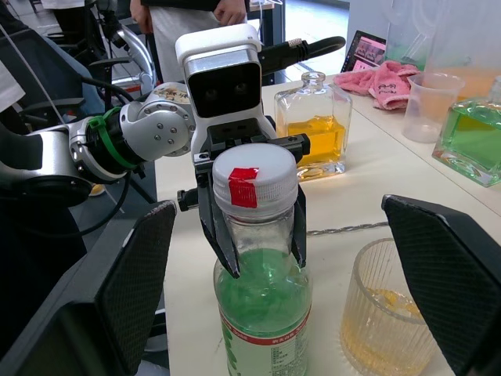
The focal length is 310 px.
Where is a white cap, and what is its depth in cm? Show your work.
Position in the image: (254, 176)
Edge pixels: (213, 182), (296, 178)
Size in pixels = sqrt((296 - 213)^2 + (182 - 178)^2) = 83 px
True size ≈ 3.4 cm
Depth = focal length * true size / size in pixels = 310 * 3.4 / 83 = 12.7 cm
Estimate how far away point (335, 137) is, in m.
0.41
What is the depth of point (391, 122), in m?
0.56
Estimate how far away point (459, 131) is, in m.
0.42
